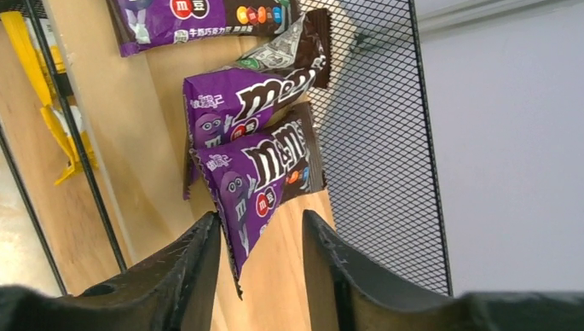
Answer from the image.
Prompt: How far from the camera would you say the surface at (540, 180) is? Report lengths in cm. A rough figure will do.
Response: 40 cm

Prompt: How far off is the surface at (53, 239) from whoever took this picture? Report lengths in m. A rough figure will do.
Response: 0.27 m

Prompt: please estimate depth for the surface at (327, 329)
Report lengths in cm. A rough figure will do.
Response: 9 cm

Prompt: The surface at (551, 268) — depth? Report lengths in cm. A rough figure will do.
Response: 35 cm

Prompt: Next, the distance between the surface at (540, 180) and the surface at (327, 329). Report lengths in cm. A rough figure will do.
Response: 40 cm

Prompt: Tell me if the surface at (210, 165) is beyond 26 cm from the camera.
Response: no

